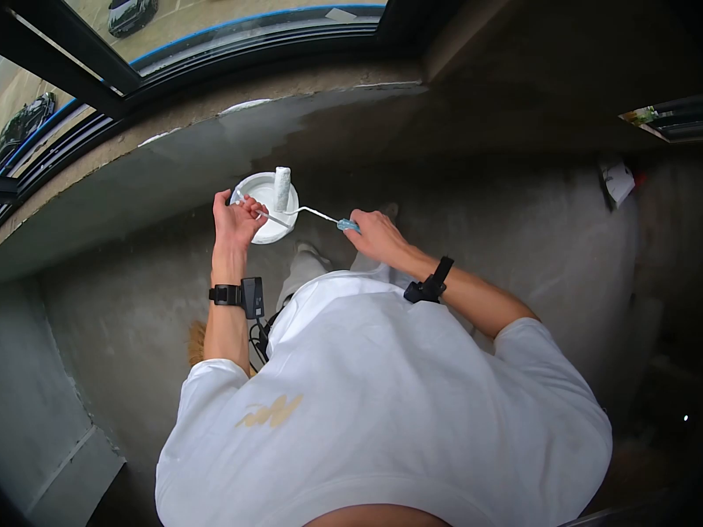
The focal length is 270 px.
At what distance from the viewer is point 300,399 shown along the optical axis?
0.236 m

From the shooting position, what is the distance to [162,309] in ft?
4.897

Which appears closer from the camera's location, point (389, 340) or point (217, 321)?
point (389, 340)

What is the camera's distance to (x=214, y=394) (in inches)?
12.34

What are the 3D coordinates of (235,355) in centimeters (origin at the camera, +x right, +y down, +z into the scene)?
(-19.6, 15.9, 41.2)

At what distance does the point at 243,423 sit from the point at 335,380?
10.9 cm

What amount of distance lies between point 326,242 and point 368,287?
122.0 centimetres

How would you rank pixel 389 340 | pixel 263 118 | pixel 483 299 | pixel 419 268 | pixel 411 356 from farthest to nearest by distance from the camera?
pixel 263 118
pixel 419 268
pixel 483 299
pixel 389 340
pixel 411 356

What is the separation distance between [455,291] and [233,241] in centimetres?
40.0

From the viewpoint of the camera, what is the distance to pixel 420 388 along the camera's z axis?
0.735 feet

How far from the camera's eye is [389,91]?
20.94 inches

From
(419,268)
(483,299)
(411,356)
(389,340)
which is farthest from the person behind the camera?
(419,268)

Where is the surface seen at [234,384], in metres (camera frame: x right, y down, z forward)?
(-0.176, 0.188, 0.355)

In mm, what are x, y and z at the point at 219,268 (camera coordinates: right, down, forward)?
(-236, 10, 442)

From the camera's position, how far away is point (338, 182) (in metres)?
1.358

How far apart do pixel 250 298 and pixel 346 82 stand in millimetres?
477

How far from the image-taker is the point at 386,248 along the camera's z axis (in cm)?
47.0

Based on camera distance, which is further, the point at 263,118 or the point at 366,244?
the point at 263,118

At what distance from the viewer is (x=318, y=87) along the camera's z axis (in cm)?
47.2

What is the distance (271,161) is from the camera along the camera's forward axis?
0.872 metres

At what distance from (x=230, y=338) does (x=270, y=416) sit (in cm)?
23.2

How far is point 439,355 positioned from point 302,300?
294mm
